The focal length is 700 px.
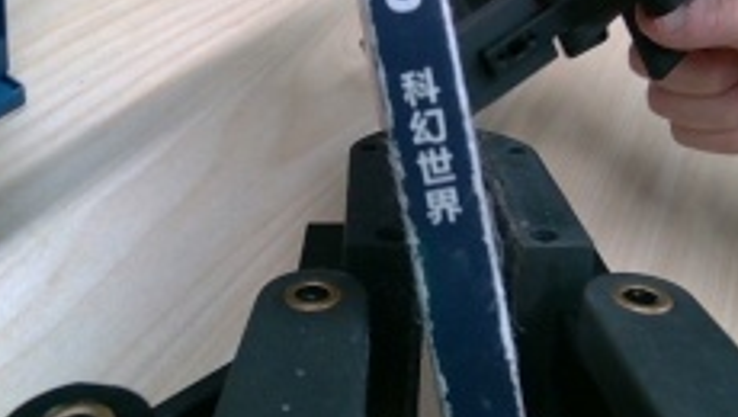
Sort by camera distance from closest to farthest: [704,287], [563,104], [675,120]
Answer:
1. [675,120]
2. [704,287]
3. [563,104]

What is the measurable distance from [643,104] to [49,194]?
279mm

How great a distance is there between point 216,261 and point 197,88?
76 millimetres

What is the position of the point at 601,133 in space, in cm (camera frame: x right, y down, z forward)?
(10.9, -3.5, 32.1)

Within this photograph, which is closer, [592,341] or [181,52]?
[592,341]

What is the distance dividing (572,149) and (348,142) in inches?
4.25

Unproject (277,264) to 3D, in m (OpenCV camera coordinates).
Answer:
(-0.028, 0.017, 0.216)

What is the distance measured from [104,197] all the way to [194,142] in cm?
3.7

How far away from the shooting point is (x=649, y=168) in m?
0.316

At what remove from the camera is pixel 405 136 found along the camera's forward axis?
0.064 m

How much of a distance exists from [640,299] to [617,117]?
280 mm

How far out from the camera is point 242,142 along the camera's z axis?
244mm

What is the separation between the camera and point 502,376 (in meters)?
0.067

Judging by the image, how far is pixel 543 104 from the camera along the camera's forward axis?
0.321 meters

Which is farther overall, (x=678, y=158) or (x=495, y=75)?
(x=678, y=158)

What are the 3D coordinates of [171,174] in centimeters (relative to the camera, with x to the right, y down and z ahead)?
(-6.3, -1.1, 22.5)

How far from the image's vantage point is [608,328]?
0.231 ft

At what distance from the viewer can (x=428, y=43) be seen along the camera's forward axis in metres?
0.062

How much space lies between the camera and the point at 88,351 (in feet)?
0.596

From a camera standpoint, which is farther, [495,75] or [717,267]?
[717,267]

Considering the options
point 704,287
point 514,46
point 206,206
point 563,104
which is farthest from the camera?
point 563,104

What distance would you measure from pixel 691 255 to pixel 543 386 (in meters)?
0.233

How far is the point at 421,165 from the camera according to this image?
0.065 metres
